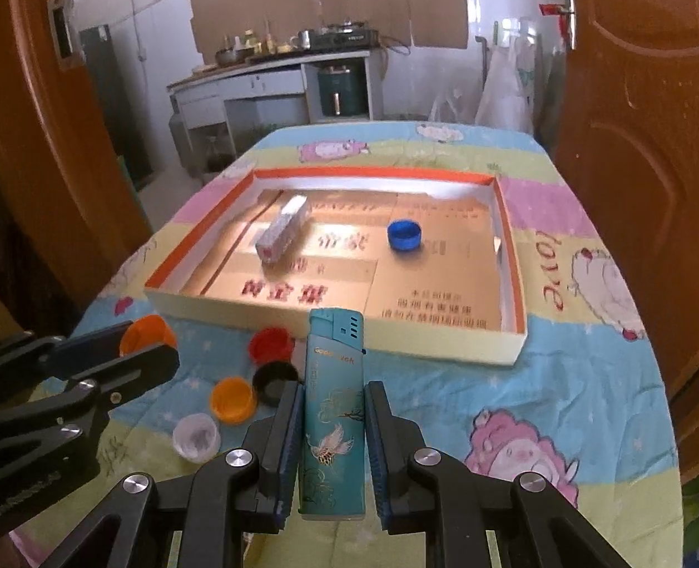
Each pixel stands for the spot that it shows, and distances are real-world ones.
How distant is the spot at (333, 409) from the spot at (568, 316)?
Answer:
around 215 mm
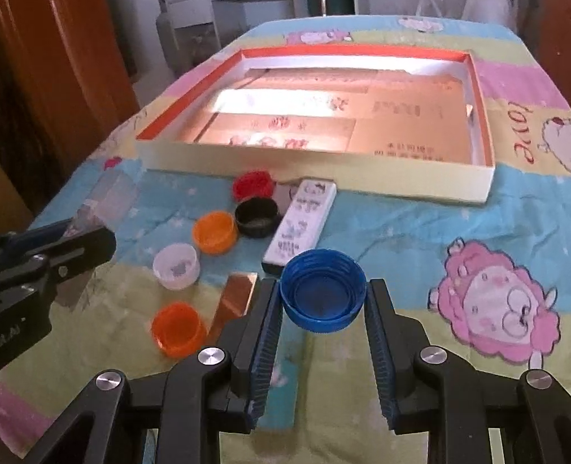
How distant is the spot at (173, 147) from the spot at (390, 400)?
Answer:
around 263 mm
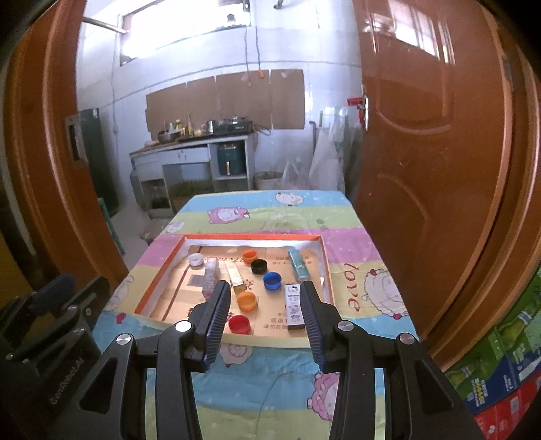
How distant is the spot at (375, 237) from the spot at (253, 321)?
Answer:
around 822 mm
